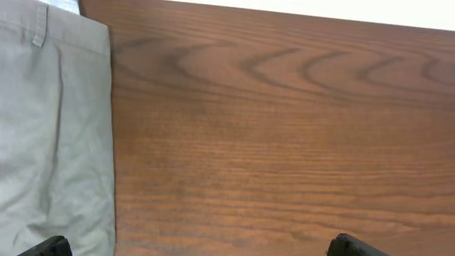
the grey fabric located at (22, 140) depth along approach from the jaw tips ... 18.5 centimeters.
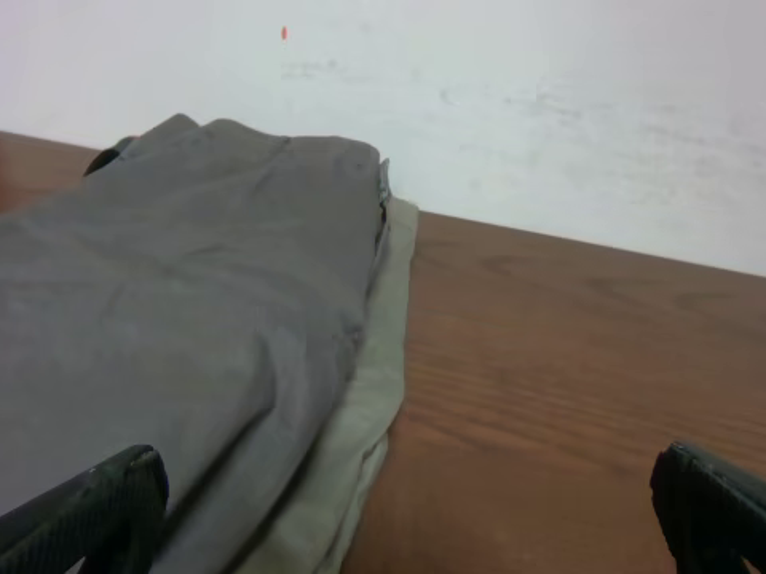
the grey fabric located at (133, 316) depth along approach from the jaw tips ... 14.8 centimeters.
